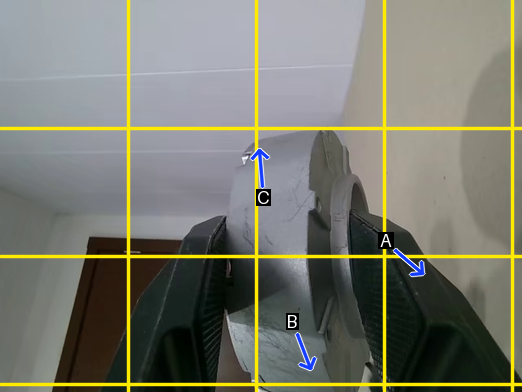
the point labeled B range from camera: 8.3 centimeters.
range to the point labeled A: 6.5 centimeters.
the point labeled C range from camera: 10.8 centimeters.
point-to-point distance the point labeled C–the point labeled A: 6.2 centimeters.
